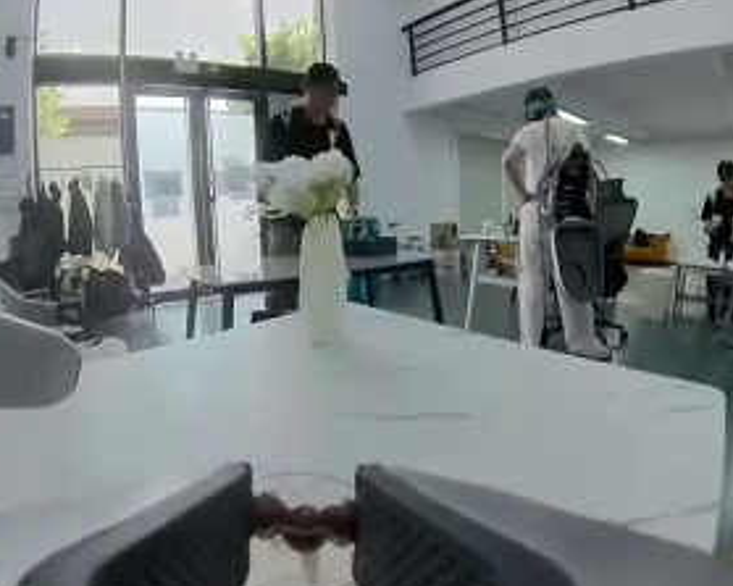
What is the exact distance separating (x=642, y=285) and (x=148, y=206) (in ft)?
15.637

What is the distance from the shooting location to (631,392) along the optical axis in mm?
451

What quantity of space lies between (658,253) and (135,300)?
7.539m

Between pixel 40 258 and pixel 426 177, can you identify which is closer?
pixel 40 258

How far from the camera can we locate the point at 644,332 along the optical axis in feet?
9.241

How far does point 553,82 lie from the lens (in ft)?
12.495

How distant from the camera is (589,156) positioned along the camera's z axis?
194.5cm

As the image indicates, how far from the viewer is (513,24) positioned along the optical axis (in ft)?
12.535

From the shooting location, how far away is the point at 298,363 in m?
0.549

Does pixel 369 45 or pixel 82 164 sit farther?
pixel 369 45

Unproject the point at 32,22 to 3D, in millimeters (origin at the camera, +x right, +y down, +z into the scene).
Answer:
(-2990, -2546, 2441)

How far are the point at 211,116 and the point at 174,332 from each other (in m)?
2.476

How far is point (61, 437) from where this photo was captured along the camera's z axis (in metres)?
0.341

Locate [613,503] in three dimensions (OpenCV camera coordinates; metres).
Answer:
(0.205, 0.169, 0.287)

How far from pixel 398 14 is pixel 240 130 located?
2856 millimetres

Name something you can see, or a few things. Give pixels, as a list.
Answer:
- spoon (303,524)

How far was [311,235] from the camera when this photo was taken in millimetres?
585

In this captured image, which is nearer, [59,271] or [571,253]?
[571,253]
